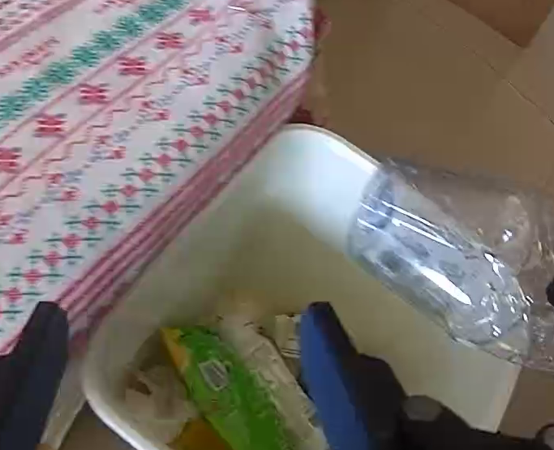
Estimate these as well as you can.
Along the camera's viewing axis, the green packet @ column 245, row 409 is 14.5 in out.
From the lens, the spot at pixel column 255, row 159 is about 11.1 in away.
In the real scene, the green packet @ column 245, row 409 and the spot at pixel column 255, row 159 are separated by 7.9 in, point to point.
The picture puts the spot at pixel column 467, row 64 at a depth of 34.0 in.
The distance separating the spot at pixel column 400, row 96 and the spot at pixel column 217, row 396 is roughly 22.6 in.
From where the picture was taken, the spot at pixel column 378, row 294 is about 16.0 in away.
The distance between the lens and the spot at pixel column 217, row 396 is 13.8 in.
